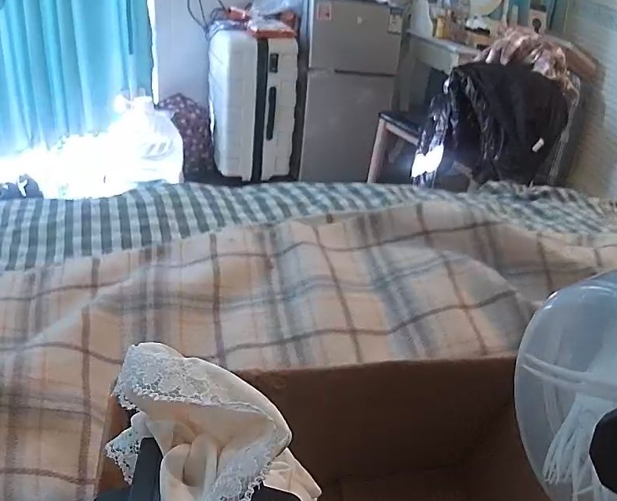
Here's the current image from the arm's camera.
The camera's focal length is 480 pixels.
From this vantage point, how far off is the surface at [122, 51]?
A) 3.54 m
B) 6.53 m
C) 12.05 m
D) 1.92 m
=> D
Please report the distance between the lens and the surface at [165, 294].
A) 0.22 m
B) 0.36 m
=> B
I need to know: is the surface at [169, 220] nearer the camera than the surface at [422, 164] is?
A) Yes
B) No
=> A
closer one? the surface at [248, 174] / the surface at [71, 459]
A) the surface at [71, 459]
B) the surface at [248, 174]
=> A
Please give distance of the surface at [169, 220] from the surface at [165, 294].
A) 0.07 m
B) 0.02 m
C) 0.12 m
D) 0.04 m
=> C
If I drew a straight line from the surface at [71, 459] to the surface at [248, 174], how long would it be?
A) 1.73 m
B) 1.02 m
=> A
